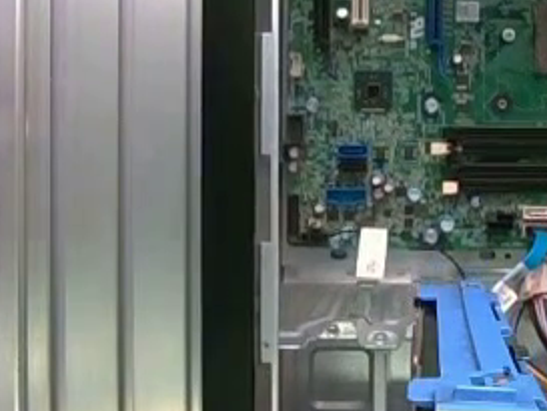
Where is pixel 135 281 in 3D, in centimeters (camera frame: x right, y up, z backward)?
(-7.7, -4.3, -48.4)

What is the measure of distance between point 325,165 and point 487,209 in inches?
3.63

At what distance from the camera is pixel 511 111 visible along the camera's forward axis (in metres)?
0.42

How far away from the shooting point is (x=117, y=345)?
48.9 cm

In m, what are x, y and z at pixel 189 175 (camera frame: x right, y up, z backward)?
(-0.047, 0.018, -0.473)

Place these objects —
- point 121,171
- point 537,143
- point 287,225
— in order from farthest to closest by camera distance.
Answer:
1. point 121,171
2. point 287,225
3. point 537,143

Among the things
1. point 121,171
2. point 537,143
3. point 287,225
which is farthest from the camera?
point 121,171

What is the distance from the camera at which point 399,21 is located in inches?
16.75

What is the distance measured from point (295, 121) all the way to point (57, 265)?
0.17 m

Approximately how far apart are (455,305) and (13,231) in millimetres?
340

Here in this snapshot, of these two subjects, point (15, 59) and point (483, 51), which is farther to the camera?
point (15, 59)

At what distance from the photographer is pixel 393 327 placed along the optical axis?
31.3cm

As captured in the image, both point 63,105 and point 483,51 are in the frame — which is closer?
point 483,51

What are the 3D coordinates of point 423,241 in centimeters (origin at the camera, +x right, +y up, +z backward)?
(8.3, -2.0, -43.3)

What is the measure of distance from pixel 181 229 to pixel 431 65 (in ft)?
0.57

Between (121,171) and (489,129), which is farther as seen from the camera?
(121,171)

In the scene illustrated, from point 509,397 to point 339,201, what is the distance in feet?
0.98

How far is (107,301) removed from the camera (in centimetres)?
48.8

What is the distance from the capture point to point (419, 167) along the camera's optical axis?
429mm

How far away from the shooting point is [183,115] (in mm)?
471

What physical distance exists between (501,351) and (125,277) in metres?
0.34

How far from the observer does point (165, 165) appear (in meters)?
0.47

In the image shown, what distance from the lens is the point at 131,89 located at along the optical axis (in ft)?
1.56
